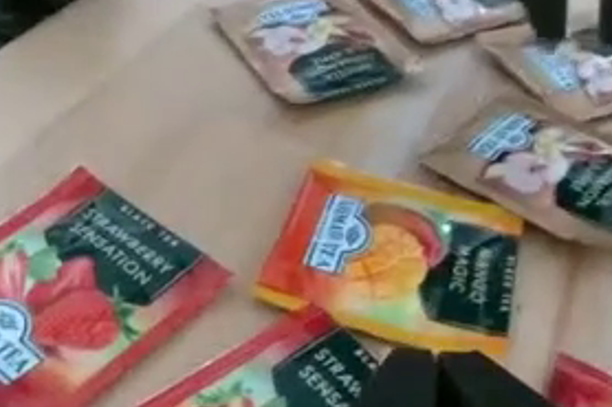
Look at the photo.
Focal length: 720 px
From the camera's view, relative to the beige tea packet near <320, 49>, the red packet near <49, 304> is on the left.
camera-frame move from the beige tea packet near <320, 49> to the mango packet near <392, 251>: 3cm to the right, 8cm down and 7cm back
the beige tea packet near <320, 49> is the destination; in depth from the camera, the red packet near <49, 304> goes farther
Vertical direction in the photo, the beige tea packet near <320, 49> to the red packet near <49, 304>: down.
